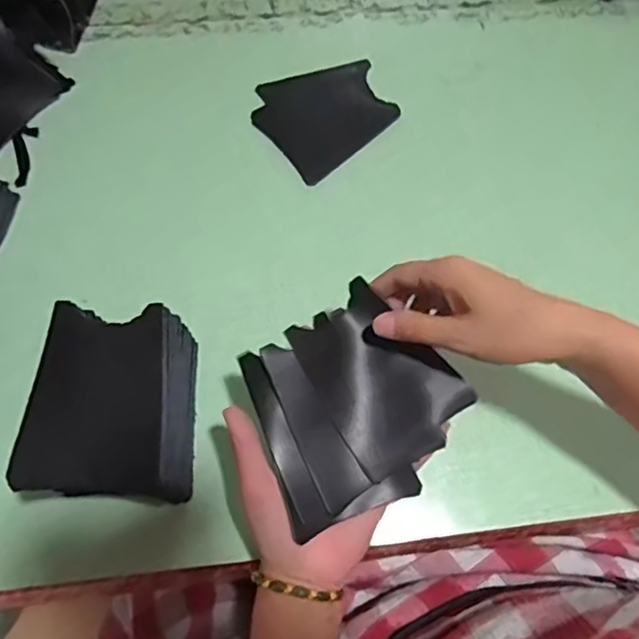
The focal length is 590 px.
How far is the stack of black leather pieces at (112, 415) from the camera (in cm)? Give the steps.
Edges: (68, 301), (69, 497)
Physical size ≈ 14.0 cm
Apparent size = √((69 − 68)² + (497 − 301)²) = 196 px
Distance from the camera = focal length × physical size ÷ apparent size = 590 × 14.0 ÷ 196 = 42.1 cm
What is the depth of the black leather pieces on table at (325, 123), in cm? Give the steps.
Edges: (272, 141), (370, 62)
Physical size ≈ 12.2 cm
Apparent size = √((370 − 272)² + (141 − 62)²) = 126 px
Distance from the camera = focal length × physical size ÷ apparent size = 590 × 12.2 ÷ 126 = 57.1 cm
